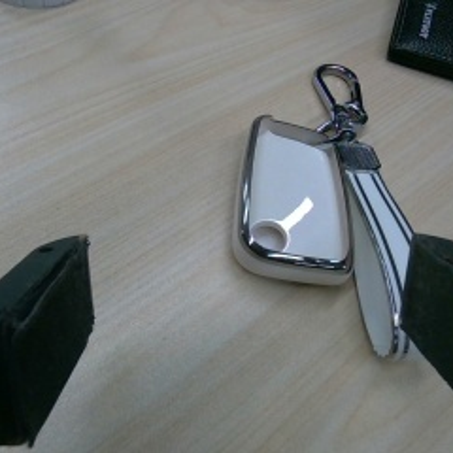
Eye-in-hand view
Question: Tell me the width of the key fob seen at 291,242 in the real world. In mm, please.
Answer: 39 millimeters

